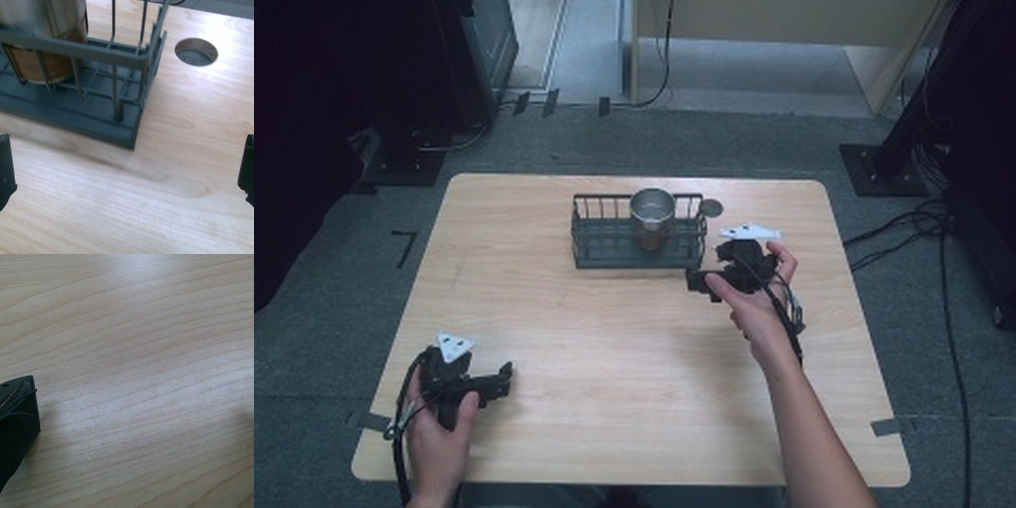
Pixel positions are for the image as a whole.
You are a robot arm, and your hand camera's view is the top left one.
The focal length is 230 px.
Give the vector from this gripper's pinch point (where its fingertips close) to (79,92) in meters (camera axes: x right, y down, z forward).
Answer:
(-0.035, -0.033, 0.060)

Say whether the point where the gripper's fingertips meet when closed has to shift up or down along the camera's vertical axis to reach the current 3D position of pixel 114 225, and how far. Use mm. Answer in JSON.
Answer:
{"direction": "down", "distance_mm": 69}

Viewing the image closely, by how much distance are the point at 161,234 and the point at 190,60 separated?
20.3 cm

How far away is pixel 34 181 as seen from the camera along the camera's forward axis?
189mm

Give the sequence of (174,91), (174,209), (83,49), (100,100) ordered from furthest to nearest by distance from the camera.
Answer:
(174,91) > (100,100) > (174,209) > (83,49)

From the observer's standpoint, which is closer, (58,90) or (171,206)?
(171,206)

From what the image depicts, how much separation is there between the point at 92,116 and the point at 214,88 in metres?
0.133

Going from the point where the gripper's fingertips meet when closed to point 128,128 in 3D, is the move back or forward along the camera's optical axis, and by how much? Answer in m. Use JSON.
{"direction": "forward", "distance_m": 0.089}

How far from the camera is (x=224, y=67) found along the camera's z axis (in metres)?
0.267

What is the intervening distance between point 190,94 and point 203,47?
0.292 feet

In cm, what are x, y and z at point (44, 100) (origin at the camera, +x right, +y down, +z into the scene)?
(-7.8, -2.5, 21.2)

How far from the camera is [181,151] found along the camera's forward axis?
21.0 centimetres

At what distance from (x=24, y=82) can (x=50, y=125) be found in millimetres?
49

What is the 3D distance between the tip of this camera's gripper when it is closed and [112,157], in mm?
95

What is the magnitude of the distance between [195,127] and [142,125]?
50 millimetres

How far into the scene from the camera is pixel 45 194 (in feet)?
0.606

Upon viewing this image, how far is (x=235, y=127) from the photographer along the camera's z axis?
22.6 cm

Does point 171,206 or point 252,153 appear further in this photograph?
point 171,206

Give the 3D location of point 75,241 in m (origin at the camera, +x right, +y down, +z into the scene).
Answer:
(-0.038, 0.085, 0.168)

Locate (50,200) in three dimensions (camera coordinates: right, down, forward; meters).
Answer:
(-0.062, 0.060, 0.182)

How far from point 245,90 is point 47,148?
208 millimetres

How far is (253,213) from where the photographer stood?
18.6 centimetres

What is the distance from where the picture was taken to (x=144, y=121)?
22.5 cm

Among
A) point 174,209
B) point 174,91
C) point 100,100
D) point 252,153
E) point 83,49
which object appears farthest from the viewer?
point 174,91

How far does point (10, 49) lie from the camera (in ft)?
0.511

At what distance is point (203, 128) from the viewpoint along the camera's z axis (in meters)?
0.224

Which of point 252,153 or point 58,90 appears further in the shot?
point 58,90
